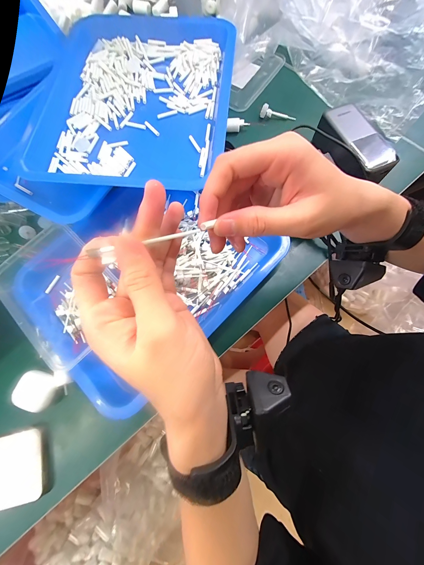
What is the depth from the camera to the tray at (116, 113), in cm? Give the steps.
Edges: (32, 130), (226, 130)
Physical size across the line of sight ≈ 28.5 cm
Size in the image = 226 − 32 = 194 px
Focal length ≈ 220 px
Depth = focal length × physical size / size in the image = 220 × 28.5 / 194 = 32.3 cm
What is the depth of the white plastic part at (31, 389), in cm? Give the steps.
Edges: (12, 391), (56, 391)
Physical size across the line of sight ≈ 5.7 cm
Size in the image = 56 − 12 = 44 px
Depth = focal length × physical size / size in the image = 220 × 5.7 / 44 = 28.5 cm
